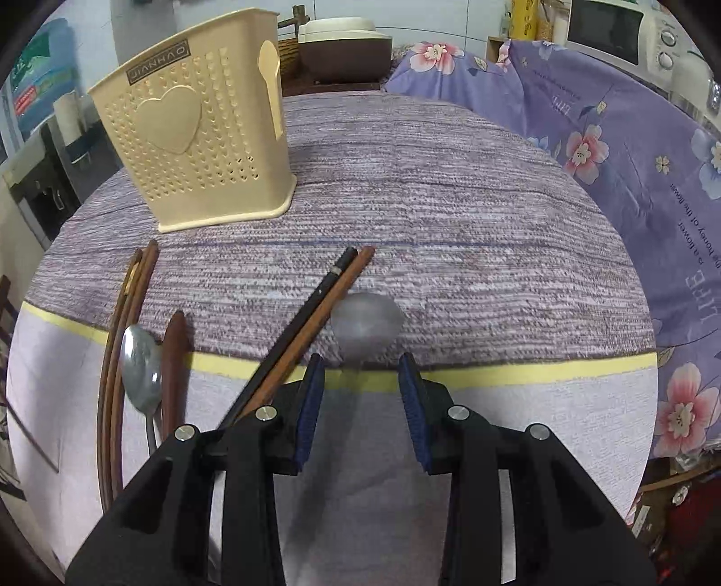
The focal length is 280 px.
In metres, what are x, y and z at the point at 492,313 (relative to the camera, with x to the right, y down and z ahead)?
(0.072, 0.012, 0.139)

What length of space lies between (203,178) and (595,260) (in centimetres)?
30.7

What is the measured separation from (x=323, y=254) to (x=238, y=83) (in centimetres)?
12.1

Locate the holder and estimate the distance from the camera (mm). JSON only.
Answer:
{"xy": [203, 121], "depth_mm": 129}

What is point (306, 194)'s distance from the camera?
0.21m

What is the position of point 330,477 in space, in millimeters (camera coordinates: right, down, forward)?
(-13, 77, 96)

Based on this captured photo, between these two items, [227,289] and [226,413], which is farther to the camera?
[227,289]

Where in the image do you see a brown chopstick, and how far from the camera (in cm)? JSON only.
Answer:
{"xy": [321, 318], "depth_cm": 13.7}

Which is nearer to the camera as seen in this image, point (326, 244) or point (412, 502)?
point (412, 502)

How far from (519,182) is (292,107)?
384 millimetres

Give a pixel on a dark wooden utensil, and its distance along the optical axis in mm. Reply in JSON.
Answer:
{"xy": [176, 355], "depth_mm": 121}

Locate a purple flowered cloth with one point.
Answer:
(653, 180)

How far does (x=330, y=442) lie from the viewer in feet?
0.35

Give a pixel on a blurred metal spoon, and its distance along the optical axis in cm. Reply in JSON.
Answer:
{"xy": [367, 325], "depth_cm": 13.7}

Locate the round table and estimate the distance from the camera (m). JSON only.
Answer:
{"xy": [450, 216], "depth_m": 0.192}

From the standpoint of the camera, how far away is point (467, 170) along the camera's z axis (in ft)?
0.77

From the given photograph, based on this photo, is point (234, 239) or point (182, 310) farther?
point (234, 239)

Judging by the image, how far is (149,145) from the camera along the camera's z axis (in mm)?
132

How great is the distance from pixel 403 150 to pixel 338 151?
0.07 m

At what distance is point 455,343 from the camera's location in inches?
5.17

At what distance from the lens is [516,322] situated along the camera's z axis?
13.4 centimetres

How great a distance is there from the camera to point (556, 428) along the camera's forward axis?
98 millimetres

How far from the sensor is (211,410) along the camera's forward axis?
0.11 metres
